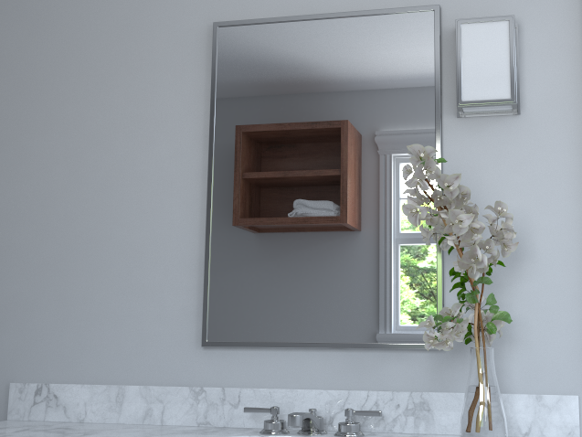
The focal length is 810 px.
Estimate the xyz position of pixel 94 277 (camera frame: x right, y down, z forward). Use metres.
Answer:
(-0.59, 0.18, 2.52)

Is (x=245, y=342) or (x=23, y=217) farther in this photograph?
(x=23, y=217)

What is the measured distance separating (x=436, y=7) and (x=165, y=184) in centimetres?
96

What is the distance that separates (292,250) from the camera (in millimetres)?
2320

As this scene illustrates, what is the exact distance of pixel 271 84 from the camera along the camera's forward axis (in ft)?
7.91

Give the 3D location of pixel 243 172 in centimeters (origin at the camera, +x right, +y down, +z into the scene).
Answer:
(-14, -14, 240)

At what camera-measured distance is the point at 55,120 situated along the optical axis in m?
2.64

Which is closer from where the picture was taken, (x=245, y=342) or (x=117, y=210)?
(x=245, y=342)

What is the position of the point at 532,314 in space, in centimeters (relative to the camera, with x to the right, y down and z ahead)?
(64, 26, 213)

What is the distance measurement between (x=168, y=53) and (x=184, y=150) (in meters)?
0.32

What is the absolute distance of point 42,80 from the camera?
2.67 m

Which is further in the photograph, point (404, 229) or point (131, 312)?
point (131, 312)

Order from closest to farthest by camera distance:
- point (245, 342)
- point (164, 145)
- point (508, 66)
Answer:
point (508, 66), point (245, 342), point (164, 145)

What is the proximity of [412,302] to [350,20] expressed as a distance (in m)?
0.84

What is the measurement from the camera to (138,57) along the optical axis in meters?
2.58

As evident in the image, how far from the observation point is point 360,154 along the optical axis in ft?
7.55

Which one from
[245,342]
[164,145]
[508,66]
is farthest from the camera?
[164,145]

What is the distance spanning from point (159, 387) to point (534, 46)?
1.45 meters

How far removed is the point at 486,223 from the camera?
220cm

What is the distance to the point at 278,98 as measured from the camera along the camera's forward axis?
2398 millimetres

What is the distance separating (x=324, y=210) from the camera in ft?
7.58

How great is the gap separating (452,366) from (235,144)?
895 mm

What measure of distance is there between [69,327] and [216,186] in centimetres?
62
